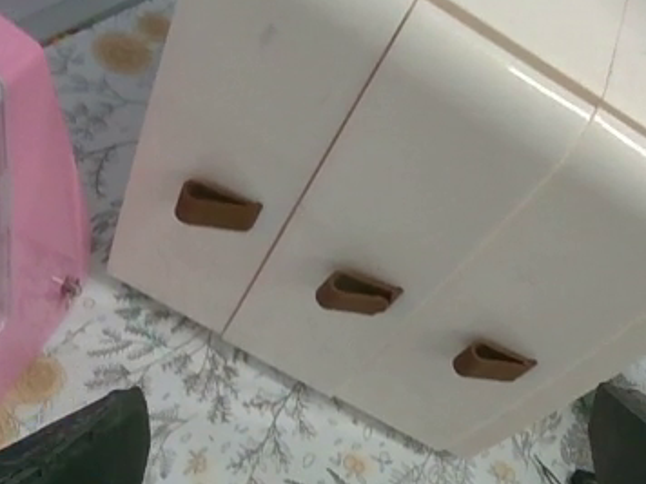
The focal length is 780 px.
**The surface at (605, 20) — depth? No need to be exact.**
Its depth is about 31 centimeters.

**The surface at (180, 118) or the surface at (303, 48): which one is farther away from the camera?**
It would be the surface at (180, 118).

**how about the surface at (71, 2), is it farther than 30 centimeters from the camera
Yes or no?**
yes

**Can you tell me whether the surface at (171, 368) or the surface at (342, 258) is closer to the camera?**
The surface at (342, 258) is in front.

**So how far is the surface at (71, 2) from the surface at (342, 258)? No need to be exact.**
About 34 centimeters.

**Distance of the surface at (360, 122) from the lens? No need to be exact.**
I'd say 31 centimeters.

